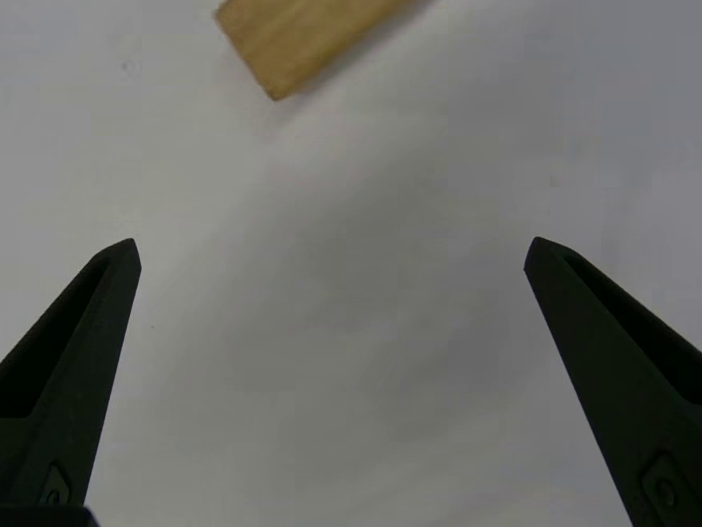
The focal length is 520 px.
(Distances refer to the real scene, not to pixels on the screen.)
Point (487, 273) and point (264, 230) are 8.4 cm apart.
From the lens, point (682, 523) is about 7.8 cm away.
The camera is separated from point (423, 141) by 17.6 cm.
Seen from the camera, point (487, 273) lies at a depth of 19.2 cm.
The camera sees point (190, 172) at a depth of 18.8 cm.
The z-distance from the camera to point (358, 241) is 19.2 cm.
